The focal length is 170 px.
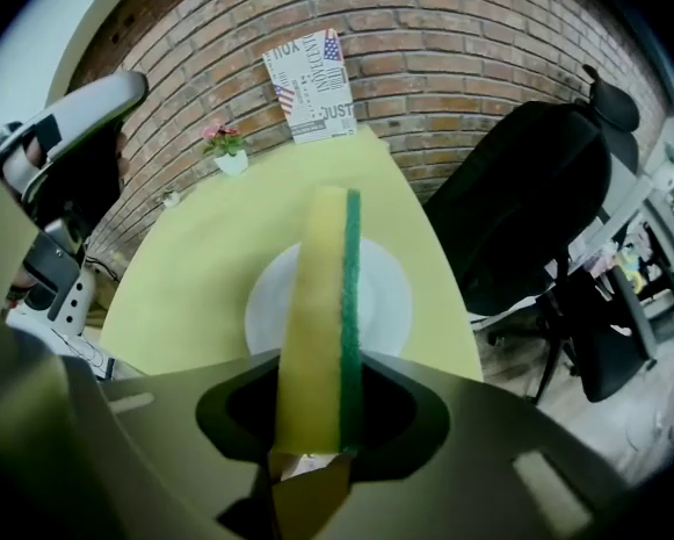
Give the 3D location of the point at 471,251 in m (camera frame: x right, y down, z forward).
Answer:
(0.283, -0.038, 0.320)

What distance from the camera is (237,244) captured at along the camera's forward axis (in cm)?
24.3

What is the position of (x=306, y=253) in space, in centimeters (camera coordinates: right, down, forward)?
(-1.8, -1.0, 10.1)

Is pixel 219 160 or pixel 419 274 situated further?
pixel 219 160

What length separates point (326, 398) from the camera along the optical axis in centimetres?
6.9

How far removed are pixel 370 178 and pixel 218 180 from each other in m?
0.479

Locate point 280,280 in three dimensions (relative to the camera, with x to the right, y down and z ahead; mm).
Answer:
(-57, 11, 172)

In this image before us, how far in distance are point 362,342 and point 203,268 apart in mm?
259

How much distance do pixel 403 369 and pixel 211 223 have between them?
1.296 feet

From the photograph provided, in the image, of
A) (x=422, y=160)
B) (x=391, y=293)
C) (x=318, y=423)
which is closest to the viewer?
(x=318, y=423)

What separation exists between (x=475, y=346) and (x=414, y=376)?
9.2cm

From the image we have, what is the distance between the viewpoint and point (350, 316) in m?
0.090

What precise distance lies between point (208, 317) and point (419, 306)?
23.6 cm

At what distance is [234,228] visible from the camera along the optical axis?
0.269 meters

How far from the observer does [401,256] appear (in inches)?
6.78

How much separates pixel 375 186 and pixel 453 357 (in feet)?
0.754

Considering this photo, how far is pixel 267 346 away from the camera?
137 mm

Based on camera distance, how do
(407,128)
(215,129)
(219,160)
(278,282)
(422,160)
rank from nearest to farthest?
(278,282), (215,129), (219,160), (407,128), (422,160)

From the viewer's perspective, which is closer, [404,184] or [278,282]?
[278,282]

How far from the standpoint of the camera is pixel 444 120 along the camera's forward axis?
0.385 m

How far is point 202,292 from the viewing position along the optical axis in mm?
209

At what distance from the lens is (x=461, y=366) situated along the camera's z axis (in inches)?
4.35

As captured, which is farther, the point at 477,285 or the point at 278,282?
the point at 477,285
